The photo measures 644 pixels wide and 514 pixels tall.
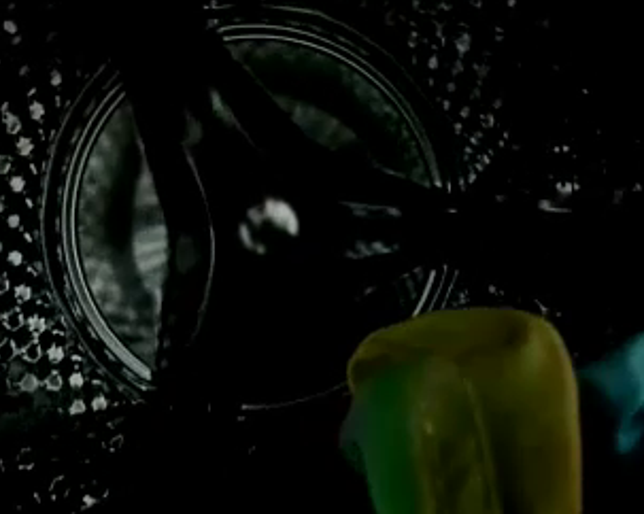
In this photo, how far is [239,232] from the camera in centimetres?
41.1

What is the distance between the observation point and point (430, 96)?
0.379m

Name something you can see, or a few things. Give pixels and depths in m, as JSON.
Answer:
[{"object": "drum", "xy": [247, 224], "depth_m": 0.419}]

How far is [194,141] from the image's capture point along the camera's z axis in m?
0.357

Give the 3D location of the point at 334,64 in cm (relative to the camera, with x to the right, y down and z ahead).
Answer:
(0.5, -24.6, 38.8)

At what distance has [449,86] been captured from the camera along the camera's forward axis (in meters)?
0.334

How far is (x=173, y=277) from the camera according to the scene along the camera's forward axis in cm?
37.5

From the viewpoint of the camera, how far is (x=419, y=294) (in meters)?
0.480

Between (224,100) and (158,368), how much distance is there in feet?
1.070

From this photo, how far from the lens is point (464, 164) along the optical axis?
0.384 m

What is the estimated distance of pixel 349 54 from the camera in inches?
15.02

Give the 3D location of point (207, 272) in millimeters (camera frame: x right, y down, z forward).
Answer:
(-131, 17, 378)
